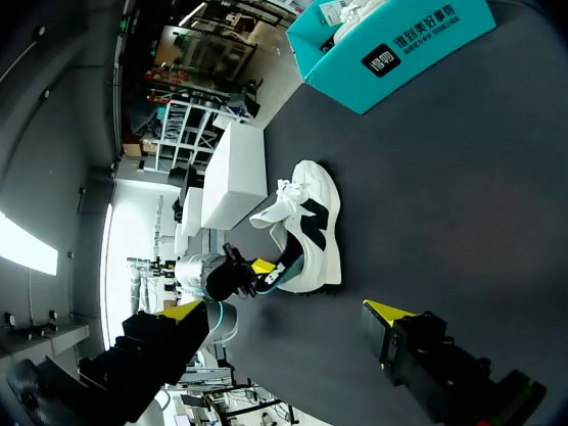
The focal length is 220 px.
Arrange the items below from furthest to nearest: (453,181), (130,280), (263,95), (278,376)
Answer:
(263,95)
(130,280)
(278,376)
(453,181)

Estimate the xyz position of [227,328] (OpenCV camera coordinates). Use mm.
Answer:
(-164, 328, 536)

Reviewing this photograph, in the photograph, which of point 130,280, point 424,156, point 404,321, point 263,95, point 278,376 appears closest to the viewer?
point 404,321

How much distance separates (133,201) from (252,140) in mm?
4738

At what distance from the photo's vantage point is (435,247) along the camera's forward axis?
25.2 centimetres

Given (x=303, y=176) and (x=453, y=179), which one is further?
(x=303, y=176)

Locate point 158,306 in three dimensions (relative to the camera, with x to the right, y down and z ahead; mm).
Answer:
(-2557, 1870, 3519)

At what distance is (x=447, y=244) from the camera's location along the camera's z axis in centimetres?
23.5

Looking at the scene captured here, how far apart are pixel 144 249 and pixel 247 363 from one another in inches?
170.03

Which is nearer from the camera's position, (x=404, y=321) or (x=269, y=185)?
(x=404, y=321)

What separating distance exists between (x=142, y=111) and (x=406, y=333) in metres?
3.915

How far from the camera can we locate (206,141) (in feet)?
13.793

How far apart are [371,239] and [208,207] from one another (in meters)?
0.672

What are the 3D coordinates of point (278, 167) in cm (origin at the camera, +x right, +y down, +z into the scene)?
(-1.8, -14.7, 67.6)

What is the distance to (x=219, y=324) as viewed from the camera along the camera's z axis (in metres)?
0.515

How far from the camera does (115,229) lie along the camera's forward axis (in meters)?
3.709

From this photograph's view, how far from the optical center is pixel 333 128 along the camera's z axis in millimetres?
476

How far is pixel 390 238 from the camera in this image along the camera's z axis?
32.2cm

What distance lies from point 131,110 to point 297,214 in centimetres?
377.8

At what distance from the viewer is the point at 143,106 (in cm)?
263.9

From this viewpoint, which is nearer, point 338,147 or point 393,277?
point 393,277

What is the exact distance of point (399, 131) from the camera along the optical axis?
322 mm

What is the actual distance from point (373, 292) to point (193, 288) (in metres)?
0.449
